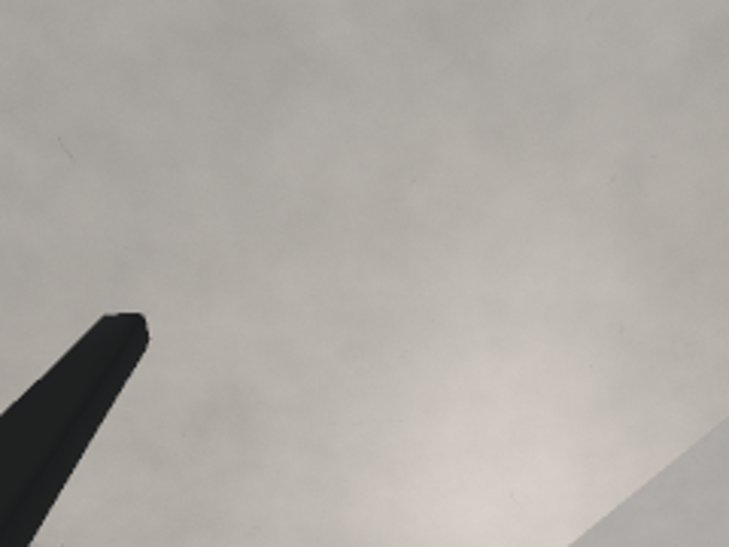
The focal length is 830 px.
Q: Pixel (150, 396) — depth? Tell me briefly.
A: Close to 419 mm.
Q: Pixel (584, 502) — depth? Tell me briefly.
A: Close to 429 mm.
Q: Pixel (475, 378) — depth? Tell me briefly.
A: Close to 403 mm.
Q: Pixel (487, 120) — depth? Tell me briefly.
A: Close to 349 mm.
